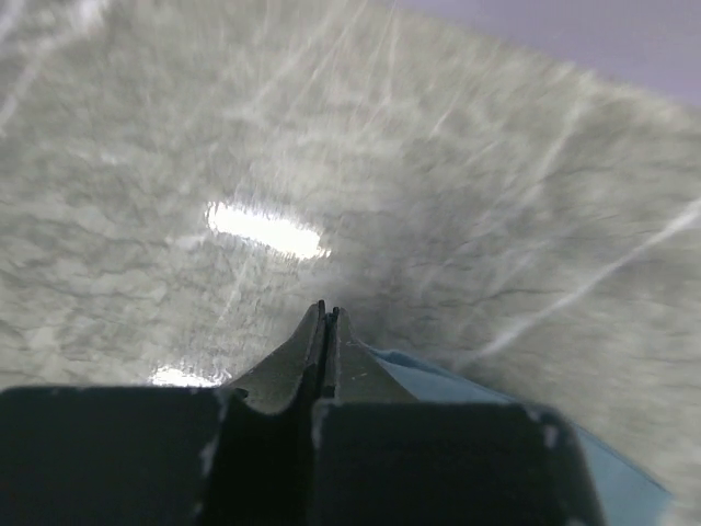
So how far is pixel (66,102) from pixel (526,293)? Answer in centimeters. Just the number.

21.1

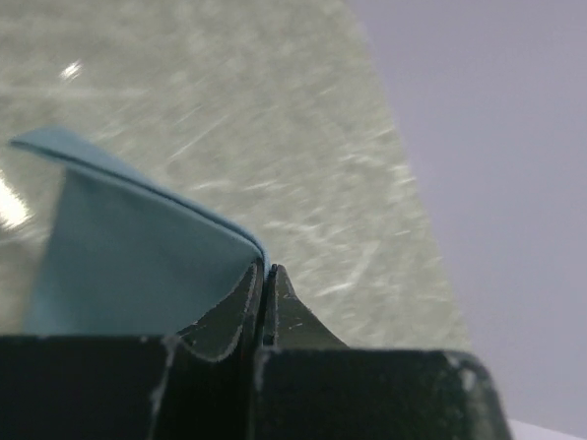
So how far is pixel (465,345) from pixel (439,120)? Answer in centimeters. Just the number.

50.5

